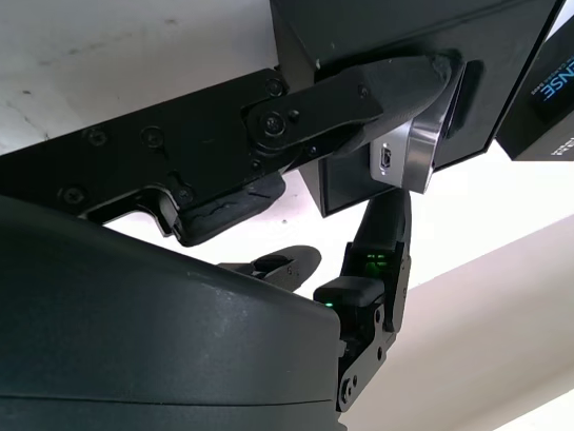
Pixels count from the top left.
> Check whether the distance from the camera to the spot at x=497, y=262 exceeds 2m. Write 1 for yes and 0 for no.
0
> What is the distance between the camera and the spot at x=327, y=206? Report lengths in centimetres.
17.3cm
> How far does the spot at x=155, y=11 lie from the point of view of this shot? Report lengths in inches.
4.6in
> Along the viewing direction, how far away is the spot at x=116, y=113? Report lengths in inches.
5.6in
